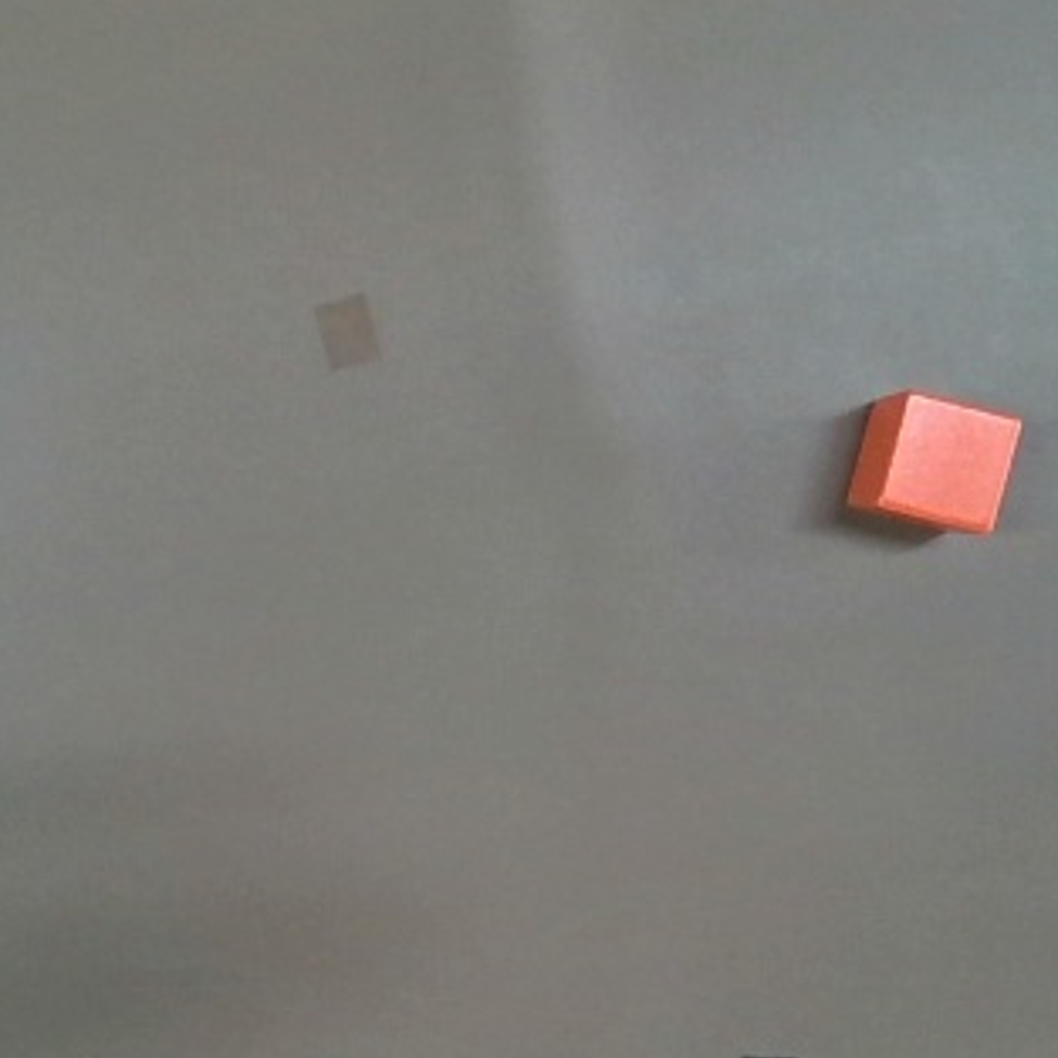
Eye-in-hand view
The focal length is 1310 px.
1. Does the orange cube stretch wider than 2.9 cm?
Yes.
